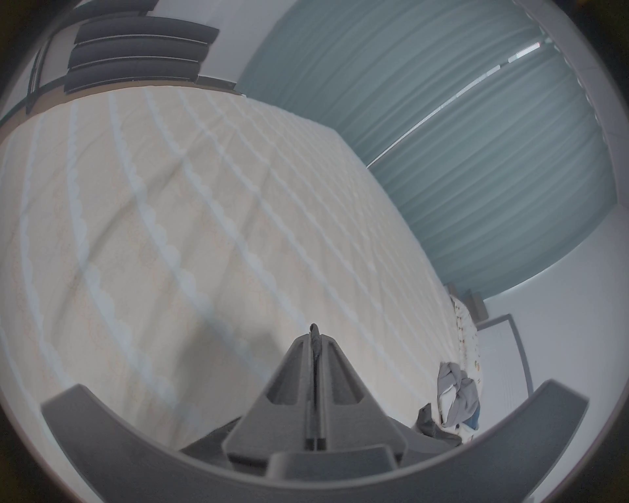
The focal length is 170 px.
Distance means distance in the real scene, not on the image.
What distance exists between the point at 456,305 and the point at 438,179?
3.167 ft

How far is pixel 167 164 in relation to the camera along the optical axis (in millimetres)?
166

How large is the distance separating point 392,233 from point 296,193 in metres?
0.471

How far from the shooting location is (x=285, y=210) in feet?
0.916

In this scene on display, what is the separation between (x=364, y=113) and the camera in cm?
106.8

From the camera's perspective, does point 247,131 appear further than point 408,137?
No

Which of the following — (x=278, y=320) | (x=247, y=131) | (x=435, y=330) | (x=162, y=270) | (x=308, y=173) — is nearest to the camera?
(x=162, y=270)

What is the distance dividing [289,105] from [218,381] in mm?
1928

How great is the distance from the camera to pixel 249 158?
0.920ft

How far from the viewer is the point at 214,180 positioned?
209 mm

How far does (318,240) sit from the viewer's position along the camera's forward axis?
0.302 metres

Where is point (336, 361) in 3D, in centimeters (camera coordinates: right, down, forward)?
(1.0, 5.0, 6.9)

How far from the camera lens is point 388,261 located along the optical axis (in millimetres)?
480

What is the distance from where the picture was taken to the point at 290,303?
208 millimetres

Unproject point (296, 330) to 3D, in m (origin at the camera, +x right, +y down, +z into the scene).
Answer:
(-0.022, 0.096, 0.194)

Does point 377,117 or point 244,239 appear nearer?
point 244,239

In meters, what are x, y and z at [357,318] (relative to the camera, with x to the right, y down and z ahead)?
(0.075, 0.115, 0.276)

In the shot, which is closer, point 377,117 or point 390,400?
point 390,400

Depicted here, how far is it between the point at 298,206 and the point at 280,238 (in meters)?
0.091

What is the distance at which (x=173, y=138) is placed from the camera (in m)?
0.185

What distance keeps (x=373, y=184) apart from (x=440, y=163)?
696 mm

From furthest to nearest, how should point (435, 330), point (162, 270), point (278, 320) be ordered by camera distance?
point (435, 330), point (278, 320), point (162, 270)

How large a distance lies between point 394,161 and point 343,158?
0.724 metres
